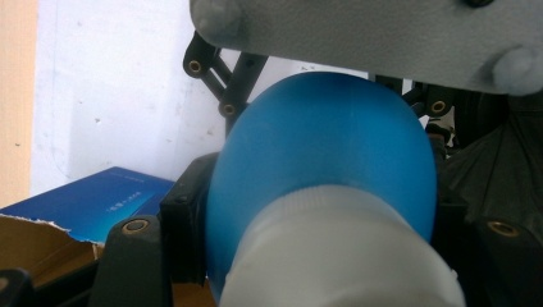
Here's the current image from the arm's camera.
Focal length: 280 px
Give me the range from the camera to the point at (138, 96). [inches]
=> roughly 14.2 inches
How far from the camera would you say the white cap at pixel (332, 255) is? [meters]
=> roughly 0.047 meters
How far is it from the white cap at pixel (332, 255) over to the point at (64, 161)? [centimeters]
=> roughly 46.2 centimeters
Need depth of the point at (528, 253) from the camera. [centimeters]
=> roughly 6.0 centimeters
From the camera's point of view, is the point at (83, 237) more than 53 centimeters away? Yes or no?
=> no
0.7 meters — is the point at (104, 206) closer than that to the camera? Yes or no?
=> yes
